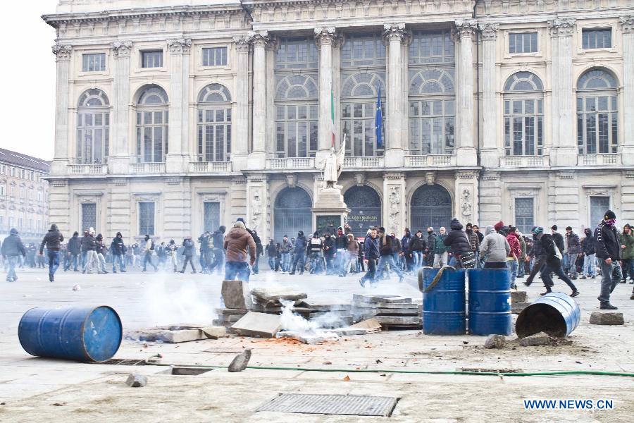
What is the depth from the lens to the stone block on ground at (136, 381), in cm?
739.8
